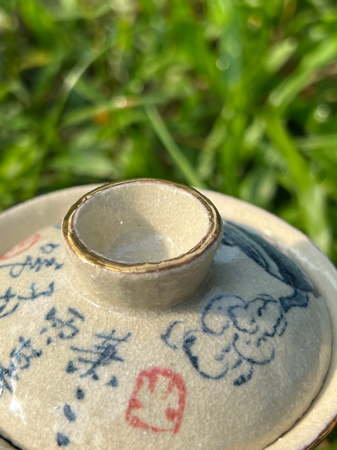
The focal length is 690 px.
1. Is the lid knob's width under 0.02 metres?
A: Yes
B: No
B: No
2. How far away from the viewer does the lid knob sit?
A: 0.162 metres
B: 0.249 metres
A: 0.162 metres
